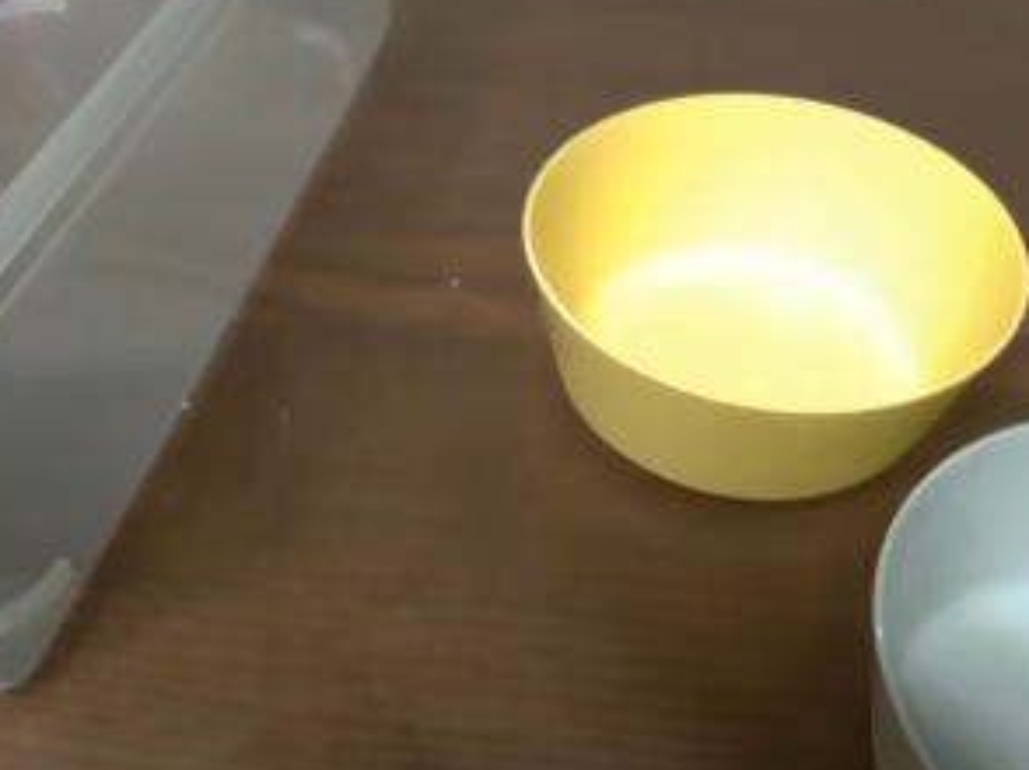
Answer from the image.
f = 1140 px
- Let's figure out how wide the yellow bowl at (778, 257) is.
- approx. 11.5 centimetres
